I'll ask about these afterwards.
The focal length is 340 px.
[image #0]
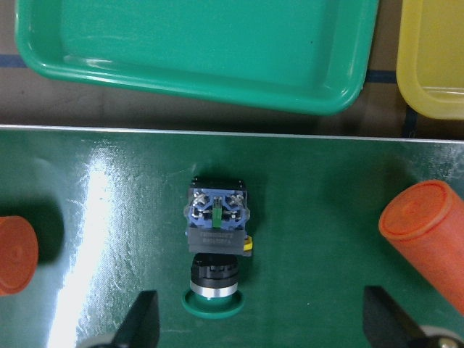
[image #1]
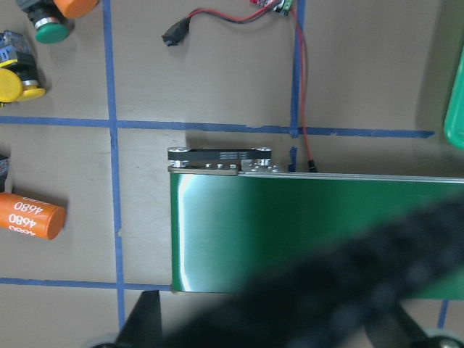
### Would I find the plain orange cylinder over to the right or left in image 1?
Left.

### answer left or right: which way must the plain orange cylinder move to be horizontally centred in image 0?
Right.

